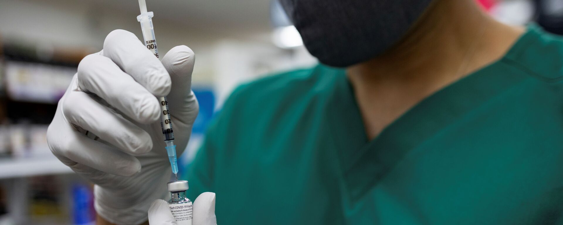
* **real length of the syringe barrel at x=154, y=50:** 3.1 in
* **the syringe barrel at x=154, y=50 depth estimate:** 11.8 in
